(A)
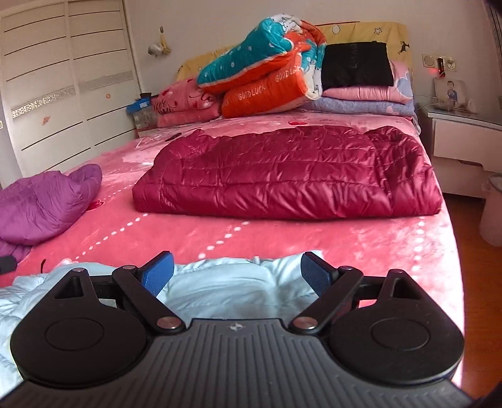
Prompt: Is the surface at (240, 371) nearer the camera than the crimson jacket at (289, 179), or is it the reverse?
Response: The surface at (240, 371)

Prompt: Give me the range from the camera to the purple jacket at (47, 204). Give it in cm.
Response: About 32.8 centimeters

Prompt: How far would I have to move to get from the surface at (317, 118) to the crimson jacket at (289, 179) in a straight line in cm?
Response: About 77.7 centimeters

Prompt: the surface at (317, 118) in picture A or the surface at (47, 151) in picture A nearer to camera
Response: The surface at (317, 118) in picture A

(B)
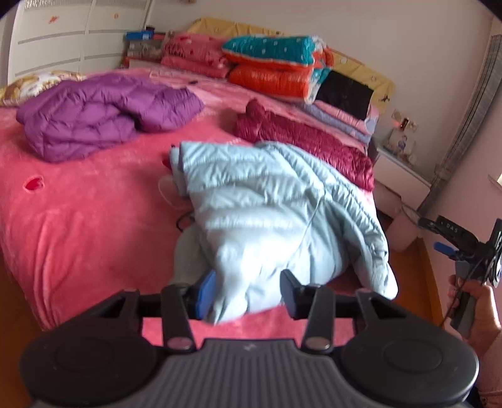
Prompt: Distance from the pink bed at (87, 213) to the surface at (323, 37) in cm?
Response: About 209.3 centimeters

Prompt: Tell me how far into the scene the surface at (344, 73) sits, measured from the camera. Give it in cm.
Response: About 145.1 centimeters

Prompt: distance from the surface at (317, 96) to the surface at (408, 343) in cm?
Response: About 161.1 centimeters

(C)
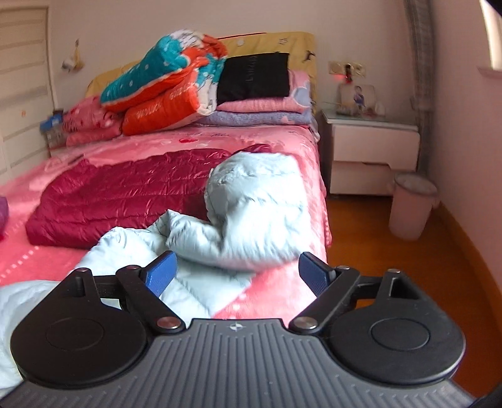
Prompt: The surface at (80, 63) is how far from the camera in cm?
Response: About 156.8 centimeters

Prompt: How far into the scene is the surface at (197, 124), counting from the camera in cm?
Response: About 116.3 centimeters

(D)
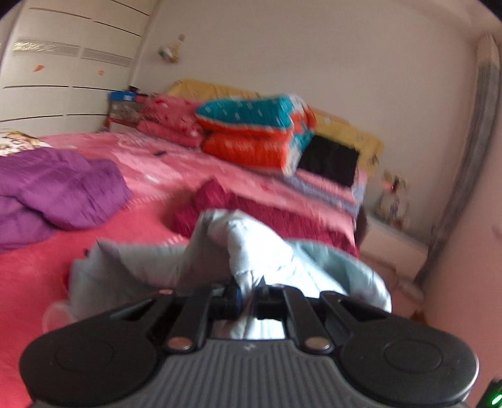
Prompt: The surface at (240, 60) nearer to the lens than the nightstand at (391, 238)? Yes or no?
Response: No

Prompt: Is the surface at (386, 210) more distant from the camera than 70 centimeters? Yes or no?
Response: Yes

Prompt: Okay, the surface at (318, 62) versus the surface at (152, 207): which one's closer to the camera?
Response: The surface at (152, 207)

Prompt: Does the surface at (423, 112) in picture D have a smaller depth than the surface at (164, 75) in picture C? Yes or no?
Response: No

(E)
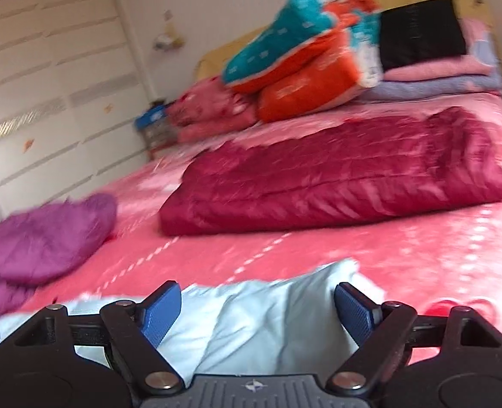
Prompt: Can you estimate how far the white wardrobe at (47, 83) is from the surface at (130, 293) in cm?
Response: About 254.7 centimeters

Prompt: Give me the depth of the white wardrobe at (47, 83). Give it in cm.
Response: About 210.5 centimeters

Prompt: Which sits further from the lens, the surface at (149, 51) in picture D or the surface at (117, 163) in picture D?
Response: The surface at (149, 51) in picture D

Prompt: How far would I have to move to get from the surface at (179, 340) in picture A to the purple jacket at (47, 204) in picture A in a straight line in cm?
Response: About 45.4 centimeters

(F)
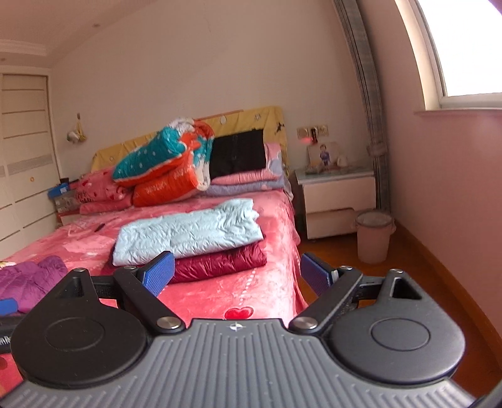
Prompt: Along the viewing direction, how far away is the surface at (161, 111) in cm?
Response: About 190.4 centimeters

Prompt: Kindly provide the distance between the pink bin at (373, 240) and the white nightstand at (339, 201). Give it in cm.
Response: About 36.6 centimeters

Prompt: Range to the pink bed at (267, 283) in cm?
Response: About 54.8 centimeters

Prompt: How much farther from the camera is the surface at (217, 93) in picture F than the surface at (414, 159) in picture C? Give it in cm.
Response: 78.0 centimeters

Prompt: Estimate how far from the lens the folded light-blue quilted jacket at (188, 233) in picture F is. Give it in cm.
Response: About 62.3 centimeters

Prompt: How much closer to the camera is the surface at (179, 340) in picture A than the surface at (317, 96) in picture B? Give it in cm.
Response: 129.5 centimeters

